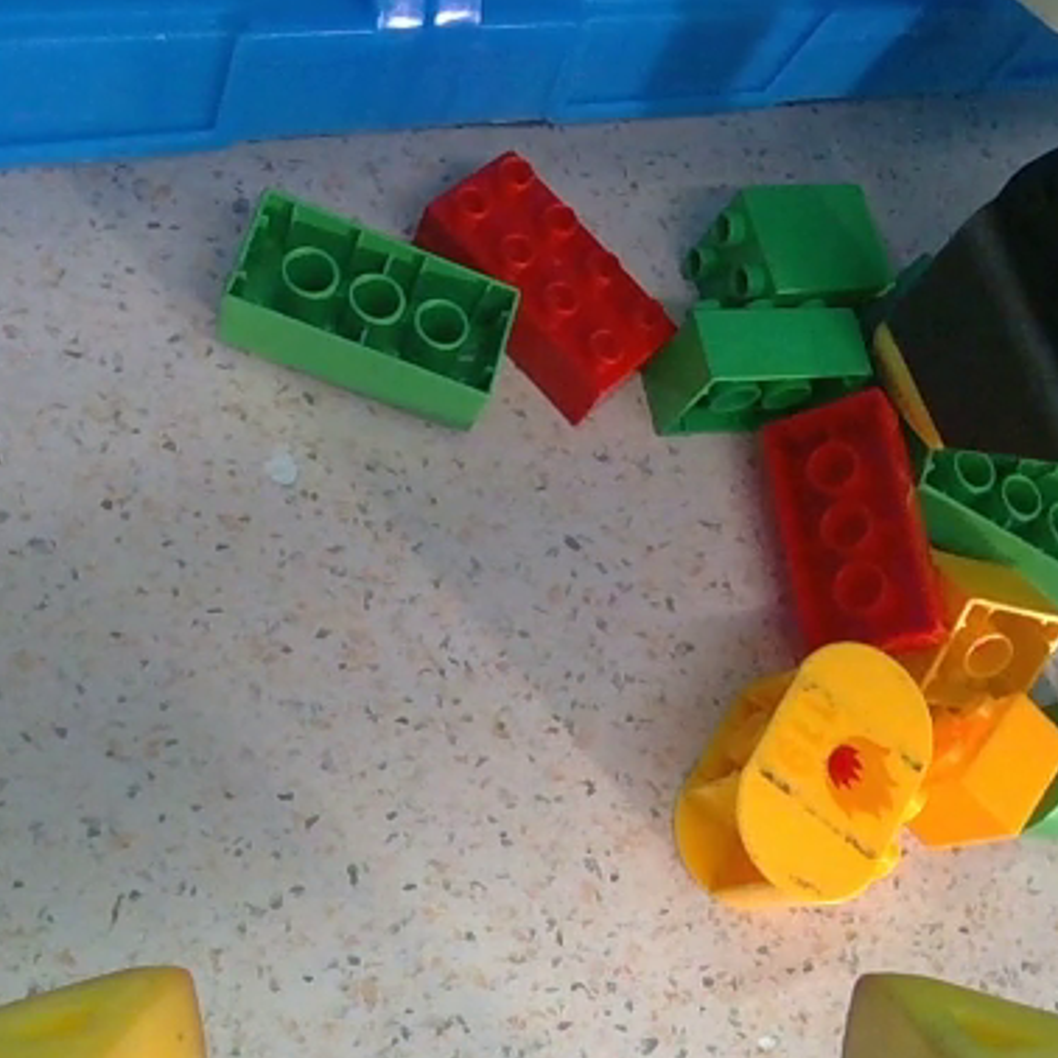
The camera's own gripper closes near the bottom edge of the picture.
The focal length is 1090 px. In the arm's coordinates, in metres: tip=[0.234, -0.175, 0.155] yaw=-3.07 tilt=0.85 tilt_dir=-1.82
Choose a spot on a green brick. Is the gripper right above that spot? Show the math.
Green brick: pixel (328, 298)
Going straight down, the gripper lands at: (286, 1007)
Error right in the picture ≈ -0.004 m
Error up in the picture ≈ 0.153 m
Picture right, in the arm's axes = (cos(yaw), sin(yaw)) = (cos(-3.07), sin(-3.07)) = (-0.997, -0.072)
Picture up, in the arm's axes = (-sin(yaw), cos(yaw)) = (0.072, -0.997)
Move = error right × picture right + error up × picture up = -0.004 × (-0.997, -0.072) + 0.153 × (0.072, -0.997) = (0.015, -0.152) m
Goal = tip + move = (0.234, -0.175) + (0.015, -0.152) = (0.249, -0.327) m
Distance to move = √(0.015² + (-0.152)²) = 0.153 m
Lined up (within 0.02 m)? 0.153 ≥ 0.02, so no
